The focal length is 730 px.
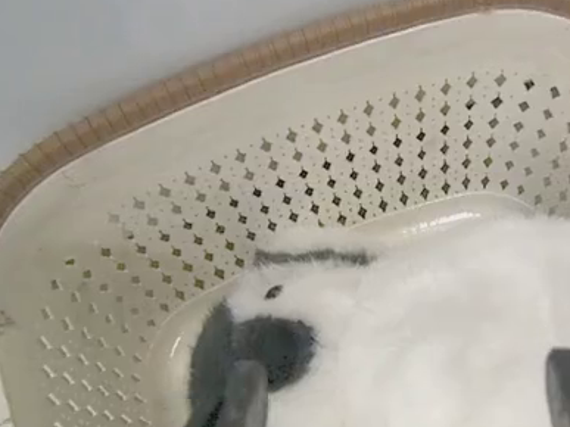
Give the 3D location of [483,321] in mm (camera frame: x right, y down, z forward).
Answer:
(77, 42, 275)

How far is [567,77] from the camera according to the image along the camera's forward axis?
12.58 inches

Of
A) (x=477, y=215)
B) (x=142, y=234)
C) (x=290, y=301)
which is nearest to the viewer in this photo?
(x=290, y=301)

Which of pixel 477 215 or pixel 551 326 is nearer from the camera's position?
pixel 551 326

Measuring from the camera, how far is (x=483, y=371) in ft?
0.86

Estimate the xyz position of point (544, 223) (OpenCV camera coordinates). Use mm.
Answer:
(112, 3, 307)

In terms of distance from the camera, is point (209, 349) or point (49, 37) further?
point (209, 349)

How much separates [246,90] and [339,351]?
0.379 ft

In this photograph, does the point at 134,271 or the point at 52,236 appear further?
the point at 134,271

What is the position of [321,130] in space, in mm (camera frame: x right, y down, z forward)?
(17, -38, 351)

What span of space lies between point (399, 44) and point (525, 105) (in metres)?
0.07

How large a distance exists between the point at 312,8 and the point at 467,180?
145mm

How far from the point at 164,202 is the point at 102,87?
0.202 ft

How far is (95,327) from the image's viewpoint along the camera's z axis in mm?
361

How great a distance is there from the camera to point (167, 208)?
355mm

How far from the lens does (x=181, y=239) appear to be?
0.38 metres

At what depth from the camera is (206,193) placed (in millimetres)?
361

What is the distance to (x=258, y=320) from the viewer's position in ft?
1.04

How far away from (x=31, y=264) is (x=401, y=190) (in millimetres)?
194

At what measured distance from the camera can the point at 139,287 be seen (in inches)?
15.11

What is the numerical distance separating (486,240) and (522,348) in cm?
5.6

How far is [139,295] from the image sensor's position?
15.24 inches

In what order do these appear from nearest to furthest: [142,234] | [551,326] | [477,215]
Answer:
[551,326]
[142,234]
[477,215]
